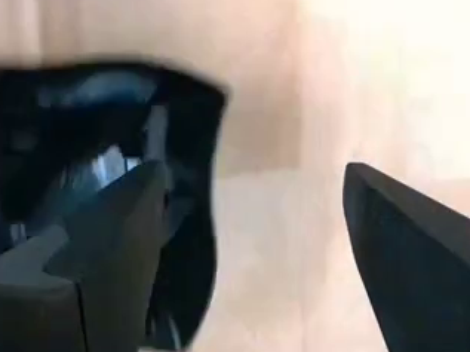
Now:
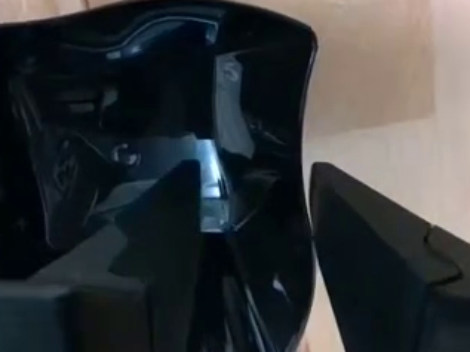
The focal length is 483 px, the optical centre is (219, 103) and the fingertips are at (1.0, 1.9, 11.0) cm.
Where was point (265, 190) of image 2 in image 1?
[184, 213]
